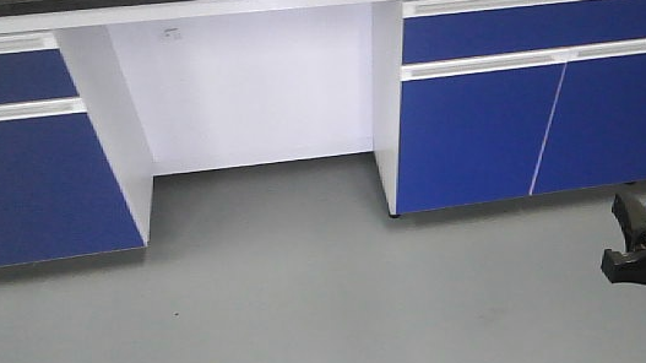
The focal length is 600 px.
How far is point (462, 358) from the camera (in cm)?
148.7
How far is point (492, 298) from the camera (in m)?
1.59
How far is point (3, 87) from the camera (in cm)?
116.8
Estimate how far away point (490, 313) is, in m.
1.56
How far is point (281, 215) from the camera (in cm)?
179.0
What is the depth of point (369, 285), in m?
1.63
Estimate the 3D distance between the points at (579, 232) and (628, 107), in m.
0.37
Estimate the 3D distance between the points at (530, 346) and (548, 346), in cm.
4.7
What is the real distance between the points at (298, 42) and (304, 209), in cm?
47.5
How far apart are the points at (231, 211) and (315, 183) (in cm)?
28.4
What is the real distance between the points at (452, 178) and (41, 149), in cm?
97.8
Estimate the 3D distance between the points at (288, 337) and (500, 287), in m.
0.58
